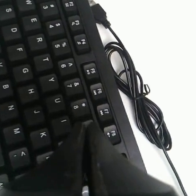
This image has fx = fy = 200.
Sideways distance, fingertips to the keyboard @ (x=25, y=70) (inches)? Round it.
Estimate: 2 in left.
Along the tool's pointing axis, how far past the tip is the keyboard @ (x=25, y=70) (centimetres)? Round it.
Roughly 7 cm ahead of the tips.
